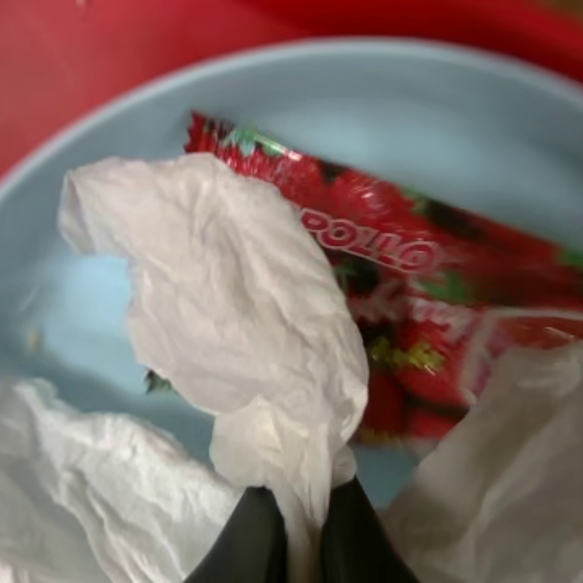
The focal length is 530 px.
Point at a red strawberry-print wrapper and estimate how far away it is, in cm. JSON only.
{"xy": [465, 290], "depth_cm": 11.0}
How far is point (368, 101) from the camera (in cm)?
10.5
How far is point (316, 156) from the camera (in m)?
0.106
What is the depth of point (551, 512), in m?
0.108
